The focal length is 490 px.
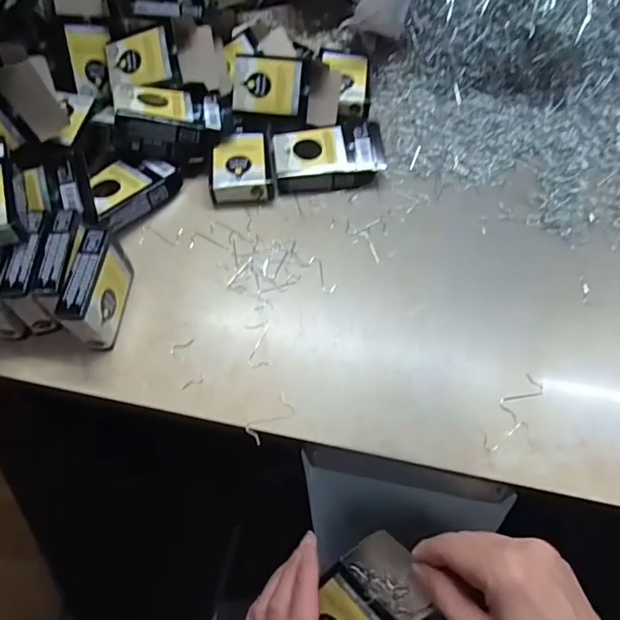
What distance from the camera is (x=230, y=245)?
41.5 centimetres

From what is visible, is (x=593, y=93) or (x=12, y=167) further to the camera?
(x=593, y=93)

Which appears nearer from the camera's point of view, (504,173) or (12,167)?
(12,167)

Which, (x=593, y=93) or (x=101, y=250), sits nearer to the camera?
(x=101, y=250)

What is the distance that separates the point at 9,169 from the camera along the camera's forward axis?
0.358 meters

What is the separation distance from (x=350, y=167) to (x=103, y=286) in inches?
9.10

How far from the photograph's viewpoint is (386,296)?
394 mm

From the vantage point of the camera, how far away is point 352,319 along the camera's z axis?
0.383 m

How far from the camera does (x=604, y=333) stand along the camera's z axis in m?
0.378

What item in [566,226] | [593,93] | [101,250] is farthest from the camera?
[593,93]

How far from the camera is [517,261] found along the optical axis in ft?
1.340

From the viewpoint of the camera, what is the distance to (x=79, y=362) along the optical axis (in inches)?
14.18

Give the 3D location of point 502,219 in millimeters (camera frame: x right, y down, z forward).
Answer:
(170, -79, 430)

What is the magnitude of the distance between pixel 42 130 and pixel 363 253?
0.916ft

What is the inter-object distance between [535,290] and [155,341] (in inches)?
12.01

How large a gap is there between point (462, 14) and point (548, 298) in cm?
29.1

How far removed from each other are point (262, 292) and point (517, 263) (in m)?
0.213

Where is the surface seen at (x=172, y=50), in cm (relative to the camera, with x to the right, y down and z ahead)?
(-12.1, -22.9, 43.1)

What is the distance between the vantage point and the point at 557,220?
1.404 ft

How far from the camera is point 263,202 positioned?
435 millimetres

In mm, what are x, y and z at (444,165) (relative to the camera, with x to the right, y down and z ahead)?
(126, -136, 457)

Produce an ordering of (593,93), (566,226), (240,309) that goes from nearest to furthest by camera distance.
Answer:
1. (240,309)
2. (566,226)
3. (593,93)

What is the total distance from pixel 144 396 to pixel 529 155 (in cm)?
40.2
